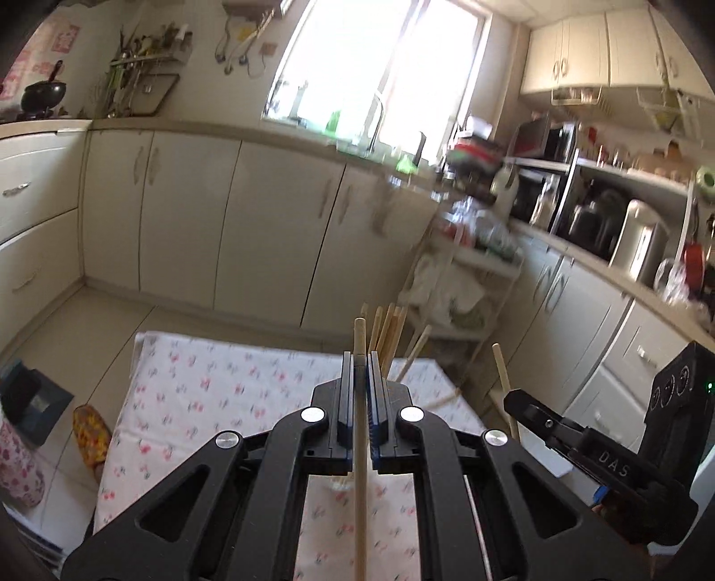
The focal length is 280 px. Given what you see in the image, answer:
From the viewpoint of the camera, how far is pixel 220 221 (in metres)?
0.884

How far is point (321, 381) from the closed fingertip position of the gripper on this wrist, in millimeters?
291

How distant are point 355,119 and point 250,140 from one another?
2.580 feet

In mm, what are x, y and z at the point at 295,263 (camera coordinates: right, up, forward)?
(-223, 102, 1004)

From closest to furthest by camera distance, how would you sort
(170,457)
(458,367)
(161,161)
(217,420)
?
(170,457) < (217,420) < (161,161) < (458,367)

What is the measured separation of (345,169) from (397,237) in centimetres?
29.7

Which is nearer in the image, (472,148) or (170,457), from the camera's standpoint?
(170,457)

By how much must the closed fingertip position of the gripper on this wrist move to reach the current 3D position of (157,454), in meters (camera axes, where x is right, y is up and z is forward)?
(-0.206, -0.135, 0.061)

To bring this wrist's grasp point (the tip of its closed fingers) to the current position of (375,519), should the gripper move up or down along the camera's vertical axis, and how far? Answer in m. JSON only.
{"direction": "down", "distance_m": 0.206}

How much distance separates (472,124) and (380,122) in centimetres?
50.4

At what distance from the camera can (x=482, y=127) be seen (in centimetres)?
117.7

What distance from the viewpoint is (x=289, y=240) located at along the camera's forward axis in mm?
963

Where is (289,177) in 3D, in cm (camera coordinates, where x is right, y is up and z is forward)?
(-22.6, 38.6, 86.4)

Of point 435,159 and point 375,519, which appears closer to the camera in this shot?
point 375,519

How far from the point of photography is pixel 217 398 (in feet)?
0.981

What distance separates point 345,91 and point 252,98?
1.706 feet

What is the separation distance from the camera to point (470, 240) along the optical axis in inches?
32.52

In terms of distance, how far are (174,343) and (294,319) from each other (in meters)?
0.772

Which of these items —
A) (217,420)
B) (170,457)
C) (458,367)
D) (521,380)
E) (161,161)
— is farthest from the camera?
(458,367)

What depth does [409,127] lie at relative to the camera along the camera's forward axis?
1.409m

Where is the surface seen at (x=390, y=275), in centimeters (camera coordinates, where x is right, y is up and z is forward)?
(13.7, 5.9, 107.3)

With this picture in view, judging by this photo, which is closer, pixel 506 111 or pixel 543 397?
pixel 543 397

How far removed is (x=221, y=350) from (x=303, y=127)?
4.284 ft

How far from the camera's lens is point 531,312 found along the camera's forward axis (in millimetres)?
881

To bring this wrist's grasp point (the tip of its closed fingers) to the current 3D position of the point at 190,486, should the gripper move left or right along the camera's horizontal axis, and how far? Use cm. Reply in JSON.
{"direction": "left", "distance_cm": 4.0}

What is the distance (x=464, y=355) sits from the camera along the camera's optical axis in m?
1.084

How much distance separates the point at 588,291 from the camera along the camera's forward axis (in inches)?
25.69
